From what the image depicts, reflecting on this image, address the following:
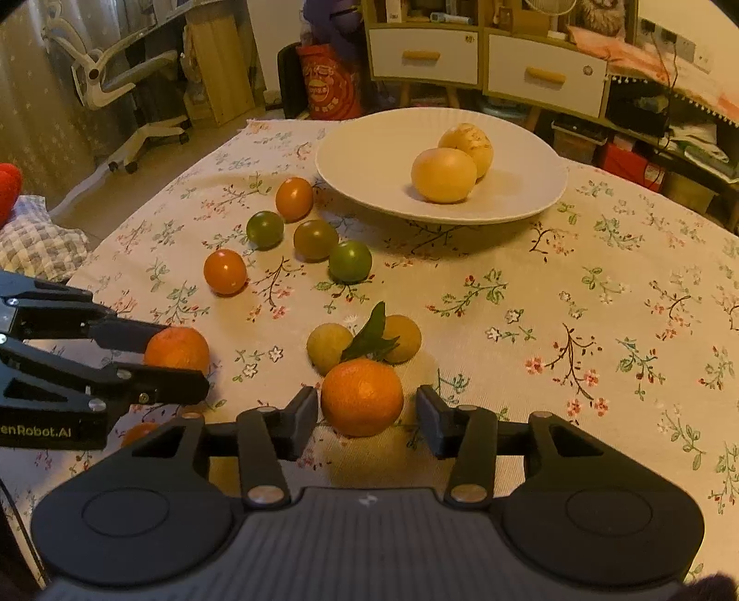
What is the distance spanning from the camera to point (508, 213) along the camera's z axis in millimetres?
204

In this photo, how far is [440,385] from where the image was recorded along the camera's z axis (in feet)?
0.553

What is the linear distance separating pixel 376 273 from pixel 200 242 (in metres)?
0.162

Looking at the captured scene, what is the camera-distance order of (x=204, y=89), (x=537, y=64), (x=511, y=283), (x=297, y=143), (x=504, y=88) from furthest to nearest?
(x=204, y=89) > (x=504, y=88) > (x=537, y=64) > (x=297, y=143) > (x=511, y=283)

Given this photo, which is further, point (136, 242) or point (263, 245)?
point (136, 242)

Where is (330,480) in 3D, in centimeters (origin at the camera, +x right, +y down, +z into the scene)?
(-1.7, 7.8, 14.8)

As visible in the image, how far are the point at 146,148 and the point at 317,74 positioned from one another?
3.619ft

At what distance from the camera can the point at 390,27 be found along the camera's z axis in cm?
80.1

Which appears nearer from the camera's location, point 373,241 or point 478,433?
point 478,433

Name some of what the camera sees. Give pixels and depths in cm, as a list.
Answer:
- green leaf [372, 337]: 16.8 cm

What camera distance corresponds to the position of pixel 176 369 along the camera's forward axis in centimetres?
14.3

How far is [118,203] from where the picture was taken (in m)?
1.126

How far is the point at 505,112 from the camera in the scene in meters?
0.905

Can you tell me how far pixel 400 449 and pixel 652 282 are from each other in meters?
0.221

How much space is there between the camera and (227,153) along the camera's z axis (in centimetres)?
38.6

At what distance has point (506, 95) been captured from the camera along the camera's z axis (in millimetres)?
827

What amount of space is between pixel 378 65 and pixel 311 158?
35.34 inches

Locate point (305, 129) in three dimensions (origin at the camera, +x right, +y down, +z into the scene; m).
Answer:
(-0.082, -0.246, 0.405)
